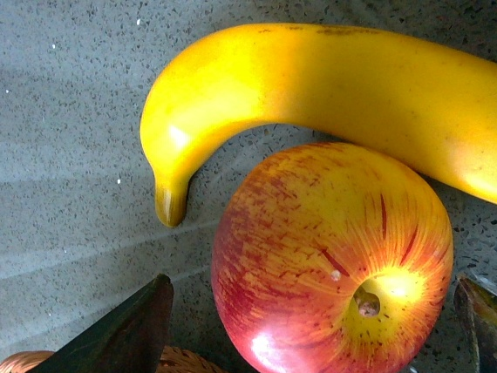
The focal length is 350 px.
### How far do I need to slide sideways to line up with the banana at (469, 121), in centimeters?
Looks like 4.2 cm to the right.

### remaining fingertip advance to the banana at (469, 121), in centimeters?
About 1.5 cm.

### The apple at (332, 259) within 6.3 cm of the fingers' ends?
Yes.

